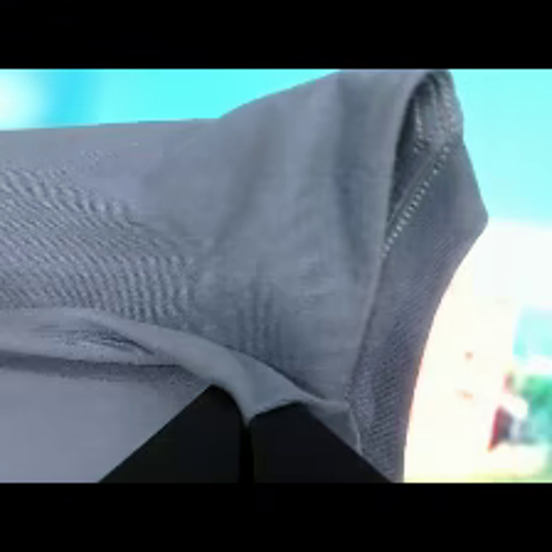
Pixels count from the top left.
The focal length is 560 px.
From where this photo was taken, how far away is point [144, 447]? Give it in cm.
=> 13.2 cm
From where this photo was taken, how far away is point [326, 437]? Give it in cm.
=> 13.8 cm
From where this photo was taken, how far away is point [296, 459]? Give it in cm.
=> 12.9 cm
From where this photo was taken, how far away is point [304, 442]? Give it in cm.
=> 13.6 cm
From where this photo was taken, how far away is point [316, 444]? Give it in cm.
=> 13.5 cm
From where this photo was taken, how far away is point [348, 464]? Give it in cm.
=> 12.8 cm
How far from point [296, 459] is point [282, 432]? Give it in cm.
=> 1.4 cm
